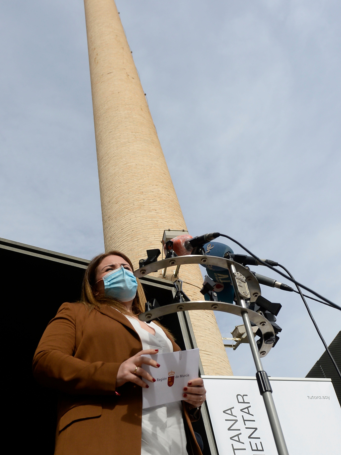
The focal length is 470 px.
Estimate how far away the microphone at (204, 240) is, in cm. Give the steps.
Edges: (184, 244), (220, 235)
True size across the line of sight ≈ 16.6 cm
Apparent size = sqrt((220 - 184)^2 + (244 - 235)^2) = 37 px
Distance = focal length * true size / apparent size = 470 * 16.6 / 37 = 210.9 cm
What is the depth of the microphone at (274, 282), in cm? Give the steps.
Edges: (254, 275), (294, 290)
True size across the line of sight ≈ 17.3 cm
Apparent size = sqrt((294 - 254)^2 + (290 - 275)^2) = 43 px
Distance = focal length * true size / apparent size = 470 * 17.3 / 43 = 189.1 cm
